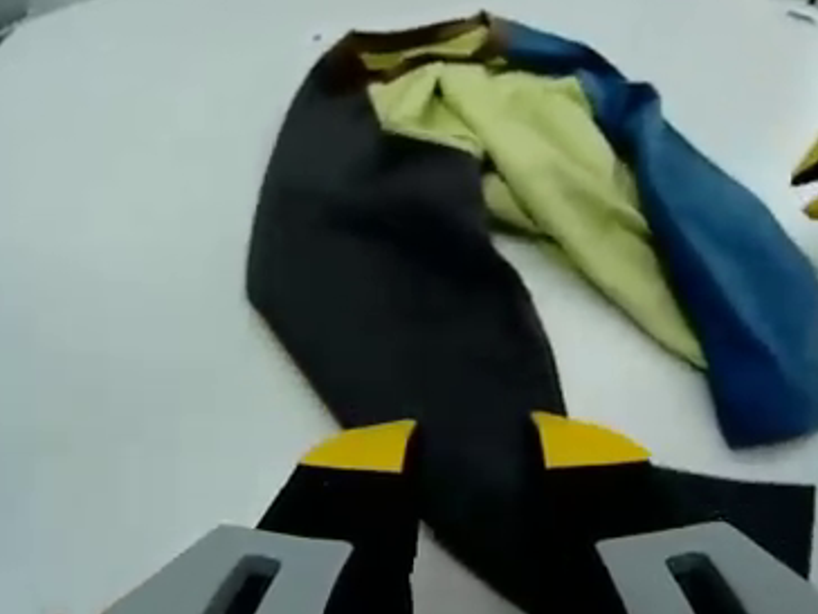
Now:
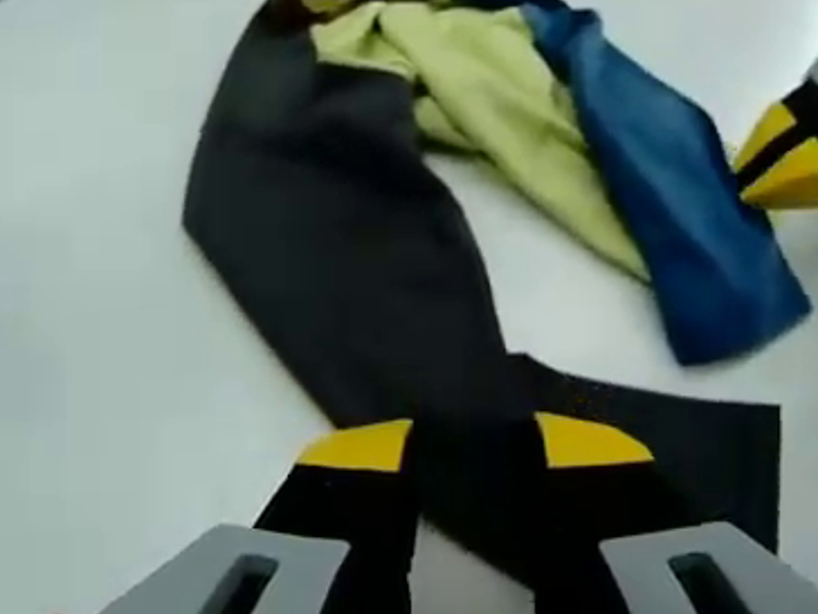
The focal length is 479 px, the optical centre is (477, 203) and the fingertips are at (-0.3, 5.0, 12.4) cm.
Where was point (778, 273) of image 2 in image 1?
out of view
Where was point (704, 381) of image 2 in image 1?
[750, 464]
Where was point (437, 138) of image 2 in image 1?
[504, 219]
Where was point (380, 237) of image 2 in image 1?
[450, 321]
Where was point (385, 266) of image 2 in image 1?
[456, 352]
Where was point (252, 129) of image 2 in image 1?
[314, 195]
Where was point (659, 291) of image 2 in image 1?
[713, 378]
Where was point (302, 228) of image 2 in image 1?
[371, 308]
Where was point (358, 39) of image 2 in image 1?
[421, 106]
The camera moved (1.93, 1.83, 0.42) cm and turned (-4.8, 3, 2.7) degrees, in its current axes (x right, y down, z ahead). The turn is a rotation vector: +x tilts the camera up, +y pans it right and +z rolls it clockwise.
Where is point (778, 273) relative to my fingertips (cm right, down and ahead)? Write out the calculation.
Match in image 1: out of view, so can't triangulate
Depth by eye ≈ 17.3 cm
Right of the camera ≈ 12.8 cm
Down from the camera ≈ 3.0 cm
From the fingertips = (right, down, depth) - fingertips = (12.8, 3.0, 17.3) - (-0.3, 5.0, 12.4) = (13.1, -2.0, 4.9) cm
Would the fingertips close on that exact spot? no
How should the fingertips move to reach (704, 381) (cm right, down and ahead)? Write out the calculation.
Match in image 1: (750, 464)
Lens distortion: too large to triangulate
Depth by eye ≈ 15.4 cm
Right of the camera ≈ 8.4 cm
Down from the camera ≈ 6.6 cm
From the fingertips = (right, down, depth) - fingertips = (8.4, 6.6, 15.4) - (-0.3, 5.0, 12.4) = (8.7, 1.6, 3.0) cm
Would the fingertips close on that exact spot? no
